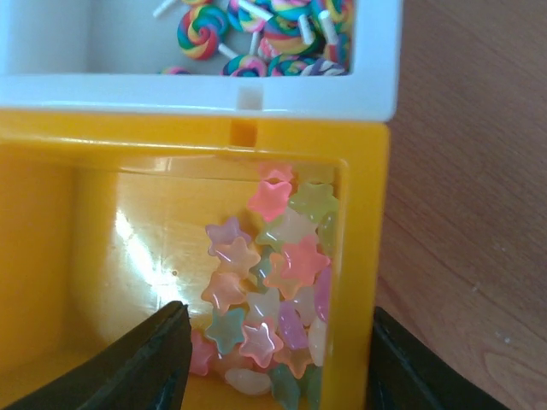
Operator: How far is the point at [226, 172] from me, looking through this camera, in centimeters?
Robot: It's roughly 15.1cm from the lens.
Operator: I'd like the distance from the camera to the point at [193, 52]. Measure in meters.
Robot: That's 0.164m.
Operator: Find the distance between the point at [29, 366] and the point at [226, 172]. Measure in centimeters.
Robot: My estimate is 13.4cm.
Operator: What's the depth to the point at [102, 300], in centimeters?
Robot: Its depth is about 18.1cm.
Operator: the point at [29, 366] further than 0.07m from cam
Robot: yes
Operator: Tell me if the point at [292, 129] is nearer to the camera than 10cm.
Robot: yes
